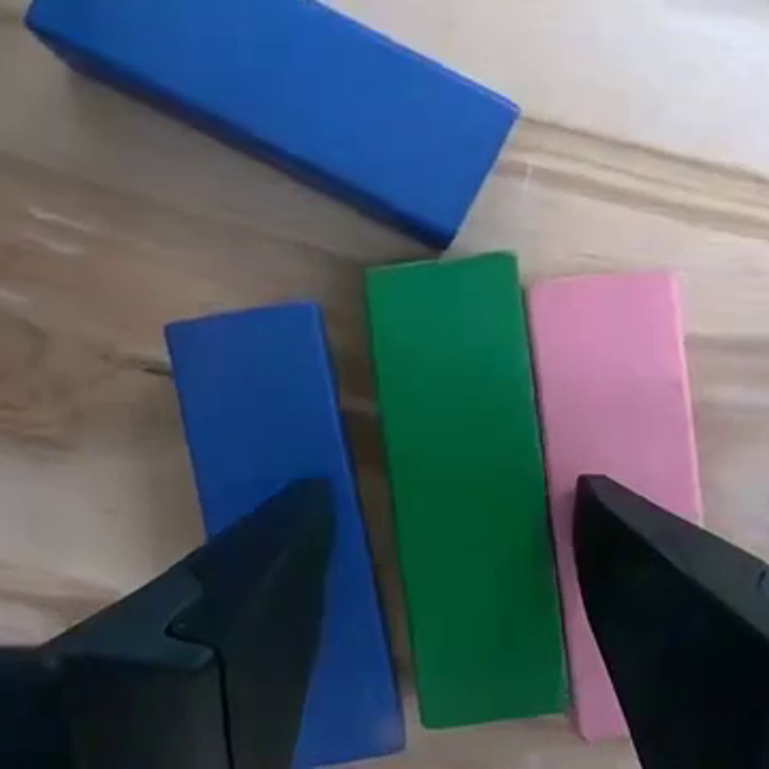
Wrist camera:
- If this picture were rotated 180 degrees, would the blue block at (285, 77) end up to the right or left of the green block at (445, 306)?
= right
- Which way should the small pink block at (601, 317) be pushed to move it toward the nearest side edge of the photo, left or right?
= right
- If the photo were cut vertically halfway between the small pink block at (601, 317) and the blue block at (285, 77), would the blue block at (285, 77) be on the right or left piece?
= left
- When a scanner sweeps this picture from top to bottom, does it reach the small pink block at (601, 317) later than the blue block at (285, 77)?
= yes
